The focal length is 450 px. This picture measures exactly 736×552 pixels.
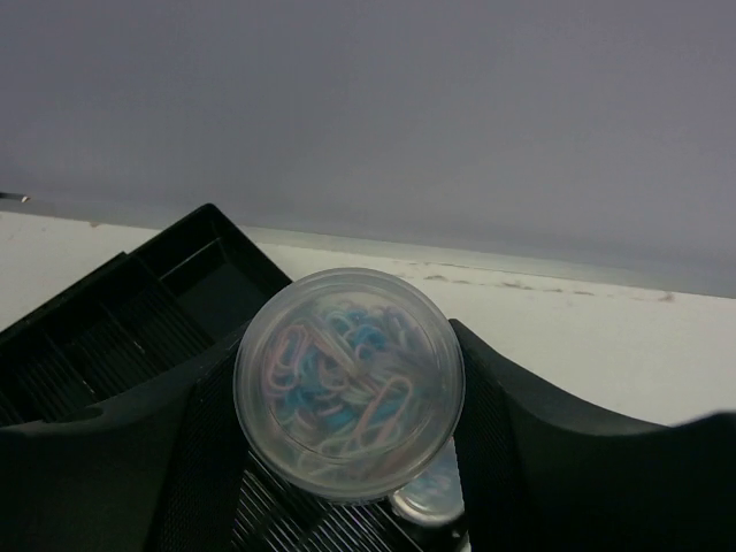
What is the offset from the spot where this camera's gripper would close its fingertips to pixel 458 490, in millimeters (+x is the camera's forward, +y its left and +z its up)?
(143, -62, -113)

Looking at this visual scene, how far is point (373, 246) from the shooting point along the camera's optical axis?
1.480ft

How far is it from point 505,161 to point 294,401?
296mm

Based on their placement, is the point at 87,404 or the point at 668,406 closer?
the point at 87,404

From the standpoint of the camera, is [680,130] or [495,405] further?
[680,130]

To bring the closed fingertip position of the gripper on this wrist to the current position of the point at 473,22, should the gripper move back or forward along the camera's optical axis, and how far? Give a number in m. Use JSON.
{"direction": "forward", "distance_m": 0.106}

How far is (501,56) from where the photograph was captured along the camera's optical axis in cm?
27.2

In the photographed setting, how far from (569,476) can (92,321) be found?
38.0 centimetres

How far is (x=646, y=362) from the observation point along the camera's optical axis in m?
0.40

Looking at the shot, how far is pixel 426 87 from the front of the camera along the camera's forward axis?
297mm

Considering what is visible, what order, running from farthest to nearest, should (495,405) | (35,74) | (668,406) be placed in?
1. (668,406)
2. (35,74)
3. (495,405)

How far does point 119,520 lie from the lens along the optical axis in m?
0.07

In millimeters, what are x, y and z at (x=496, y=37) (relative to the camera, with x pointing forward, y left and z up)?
(261, -71, 142)

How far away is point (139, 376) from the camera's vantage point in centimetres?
34.1

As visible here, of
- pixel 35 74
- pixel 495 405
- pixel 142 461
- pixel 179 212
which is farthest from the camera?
pixel 179 212

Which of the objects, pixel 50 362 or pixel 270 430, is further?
pixel 50 362

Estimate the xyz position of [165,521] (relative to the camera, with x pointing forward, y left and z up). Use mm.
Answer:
(78, 37, -42)

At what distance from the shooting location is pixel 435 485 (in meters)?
0.29

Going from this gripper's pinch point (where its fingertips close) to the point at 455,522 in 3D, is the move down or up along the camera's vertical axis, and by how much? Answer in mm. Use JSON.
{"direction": "down", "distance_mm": 135}

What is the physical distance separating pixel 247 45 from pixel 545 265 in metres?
0.33

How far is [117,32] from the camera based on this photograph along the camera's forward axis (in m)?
0.28

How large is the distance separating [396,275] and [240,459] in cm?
30.9

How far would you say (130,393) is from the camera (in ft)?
0.29

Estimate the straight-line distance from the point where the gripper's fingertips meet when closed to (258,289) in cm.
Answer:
26.3

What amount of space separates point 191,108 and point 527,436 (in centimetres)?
33.4

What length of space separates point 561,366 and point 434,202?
0.18 meters

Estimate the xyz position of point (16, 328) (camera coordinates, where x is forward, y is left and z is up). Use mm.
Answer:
(317, 257, -35)
